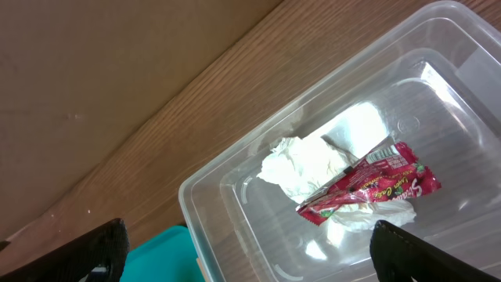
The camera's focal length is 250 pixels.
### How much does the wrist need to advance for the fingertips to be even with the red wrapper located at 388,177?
0.139m

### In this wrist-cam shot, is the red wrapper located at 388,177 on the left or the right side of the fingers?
right

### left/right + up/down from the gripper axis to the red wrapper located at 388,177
right 0.136m, down 0.065m

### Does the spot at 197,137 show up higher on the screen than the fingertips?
yes

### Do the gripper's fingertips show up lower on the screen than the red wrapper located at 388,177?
yes

